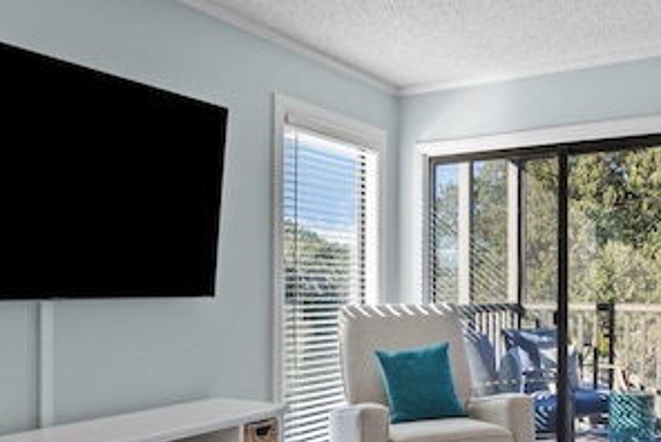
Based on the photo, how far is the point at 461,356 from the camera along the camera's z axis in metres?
3.92

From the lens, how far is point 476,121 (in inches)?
177

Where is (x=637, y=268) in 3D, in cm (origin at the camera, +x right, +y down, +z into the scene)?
(171, 26, 385)

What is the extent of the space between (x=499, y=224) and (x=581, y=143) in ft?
2.30

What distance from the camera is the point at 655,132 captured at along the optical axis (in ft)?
12.5

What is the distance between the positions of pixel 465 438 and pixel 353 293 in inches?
53.0

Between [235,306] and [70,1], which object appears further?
[235,306]

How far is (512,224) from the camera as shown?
14.3ft

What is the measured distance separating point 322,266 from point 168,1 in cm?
156

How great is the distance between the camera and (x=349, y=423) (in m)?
3.30

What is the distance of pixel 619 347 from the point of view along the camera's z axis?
12.8ft

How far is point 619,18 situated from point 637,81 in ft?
1.87

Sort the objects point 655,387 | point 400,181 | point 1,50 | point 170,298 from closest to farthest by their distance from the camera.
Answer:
point 1,50 → point 170,298 → point 655,387 → point 400,181

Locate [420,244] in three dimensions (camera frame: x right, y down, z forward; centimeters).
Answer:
(59, 16, 465)

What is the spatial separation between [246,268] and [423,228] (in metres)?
1.44

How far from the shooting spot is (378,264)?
4530mm

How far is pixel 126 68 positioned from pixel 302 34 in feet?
3.39

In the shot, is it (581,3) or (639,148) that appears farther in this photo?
(639,148)

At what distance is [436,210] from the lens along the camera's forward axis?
4.68m

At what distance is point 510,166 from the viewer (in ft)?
14.5

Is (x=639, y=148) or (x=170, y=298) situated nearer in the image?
(x=170, y=298)

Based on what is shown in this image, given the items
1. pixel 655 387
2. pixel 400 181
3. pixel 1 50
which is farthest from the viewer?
pixel 400 181

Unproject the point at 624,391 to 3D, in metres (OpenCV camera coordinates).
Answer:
(1.67, 0.97, 3.89)
